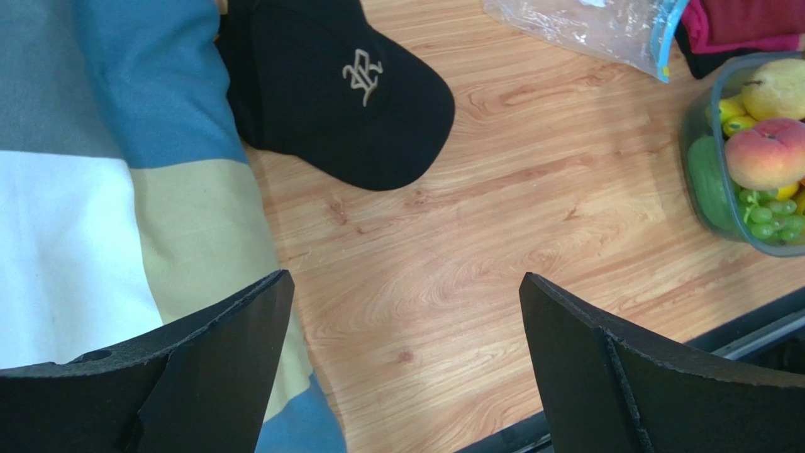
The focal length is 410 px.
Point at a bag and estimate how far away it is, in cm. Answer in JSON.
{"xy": [616, 30], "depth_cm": 54.6}
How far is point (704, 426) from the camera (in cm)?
5.7
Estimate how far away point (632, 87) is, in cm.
54.3
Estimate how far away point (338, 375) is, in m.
0.416
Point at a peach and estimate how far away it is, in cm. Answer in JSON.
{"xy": [764, 150], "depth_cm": 43.7}
